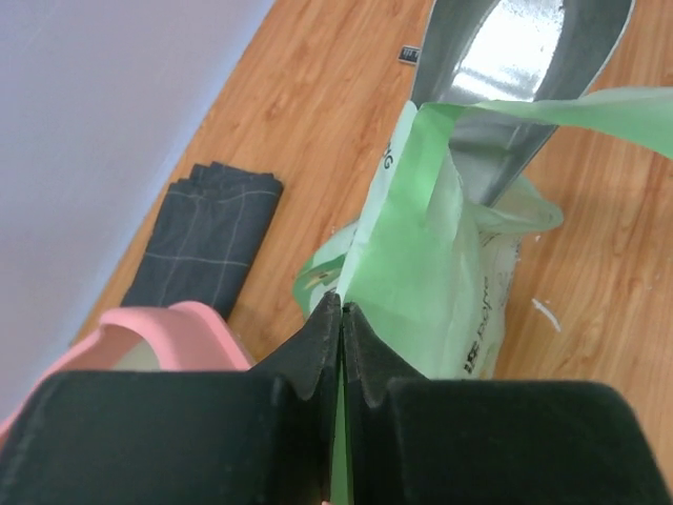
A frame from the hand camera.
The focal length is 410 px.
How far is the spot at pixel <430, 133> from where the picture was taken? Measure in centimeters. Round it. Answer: about 16 centimeters
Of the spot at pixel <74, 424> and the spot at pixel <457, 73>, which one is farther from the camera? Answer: the spot at pixel <457, 73>
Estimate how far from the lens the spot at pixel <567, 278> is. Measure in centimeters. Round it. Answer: about 35 centimeters
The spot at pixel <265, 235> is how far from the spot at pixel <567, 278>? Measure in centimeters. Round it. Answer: about 34 centimeters
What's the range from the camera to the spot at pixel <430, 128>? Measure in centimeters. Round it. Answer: about 16 centimeters
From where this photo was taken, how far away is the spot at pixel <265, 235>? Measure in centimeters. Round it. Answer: about 52 centimeters
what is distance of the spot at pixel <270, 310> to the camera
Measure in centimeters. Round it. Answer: about 47 centimeters
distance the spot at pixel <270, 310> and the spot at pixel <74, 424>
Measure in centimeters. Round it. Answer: about 45 centimeters
